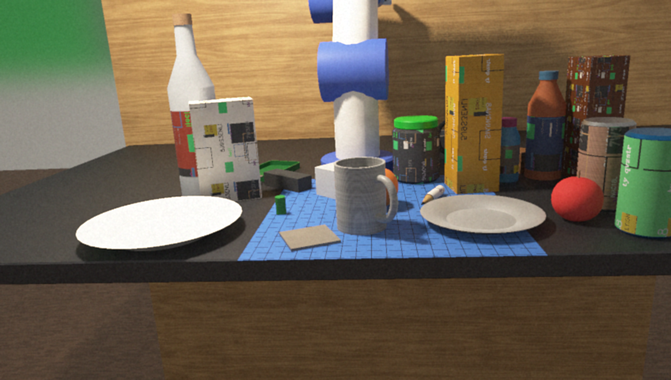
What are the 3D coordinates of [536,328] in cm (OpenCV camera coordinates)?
(61.5, 42.6, 149.8)

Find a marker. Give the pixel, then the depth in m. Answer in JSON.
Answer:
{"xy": [434, 194], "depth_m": 0.745}

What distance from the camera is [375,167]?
0.61 meters

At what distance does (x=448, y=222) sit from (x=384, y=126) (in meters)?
0.75

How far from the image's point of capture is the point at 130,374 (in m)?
1.82

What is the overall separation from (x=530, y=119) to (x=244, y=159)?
0.49m

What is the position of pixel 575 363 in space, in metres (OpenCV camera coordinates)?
(0.748, 0.541, 1.521)

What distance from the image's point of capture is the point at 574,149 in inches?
32.14

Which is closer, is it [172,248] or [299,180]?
[172,248]

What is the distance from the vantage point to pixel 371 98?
883 millimetres

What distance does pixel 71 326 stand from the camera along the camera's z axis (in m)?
2.18

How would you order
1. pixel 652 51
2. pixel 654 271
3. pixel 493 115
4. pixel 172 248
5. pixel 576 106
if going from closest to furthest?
pixel 654 271
pixel 172 248
pixel 493 115
pixel 576 106
pixel 652 51

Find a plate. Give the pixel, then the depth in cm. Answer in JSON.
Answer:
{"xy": [159, 223], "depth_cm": 70.6}

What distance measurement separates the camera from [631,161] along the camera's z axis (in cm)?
56.5

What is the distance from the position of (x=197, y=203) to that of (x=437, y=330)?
102.3 centimetres

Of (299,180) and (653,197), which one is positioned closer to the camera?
(653,197)

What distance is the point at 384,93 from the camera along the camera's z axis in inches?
34.13

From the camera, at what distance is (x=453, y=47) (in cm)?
129.4

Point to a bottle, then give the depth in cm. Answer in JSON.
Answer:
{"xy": [509, 150], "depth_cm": 82.3}

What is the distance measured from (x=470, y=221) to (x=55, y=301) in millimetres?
2419
